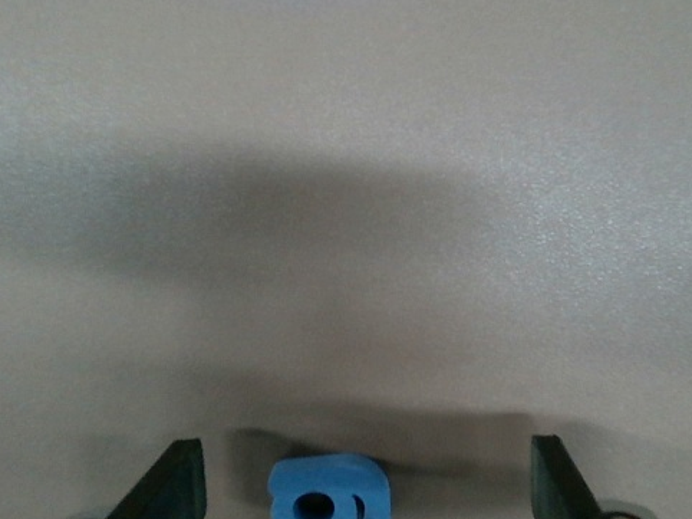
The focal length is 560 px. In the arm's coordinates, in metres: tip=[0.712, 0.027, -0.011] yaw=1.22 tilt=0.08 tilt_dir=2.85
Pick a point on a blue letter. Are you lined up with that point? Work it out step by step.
Blue letter: pixel (328, 502)
Spot straight below the gripper: (368, 446)
Offset right in the picture ≈ -0.012 m
Offset up in the picture ≈ -0.014 m
Picture right, in the arm's axes = (cos(yaw), sin(yaw)) = (cos(1.22), sin(1.22)) = (0.344, 0.939)
Picture up, in the arm's axes = (-sin(yaw), cos(yaw)) = (-0.939, 0.344)
Move = offset right * picture right + offset up * picture up = -0.012 * (0.344, 0.939) + (-0.014) * (-0.939, 0.344) = (0.009, -0.016) m
Target = tip + move = (0.712, 0.027) + (0.009, -0.016) = (0.721, 0.011) m
Distance to move = sqrt(0.009^2 + (-0.016)^2) = 0.018 m
Lined up (within 0.02 m)? 0.018 < 0.02, so yes
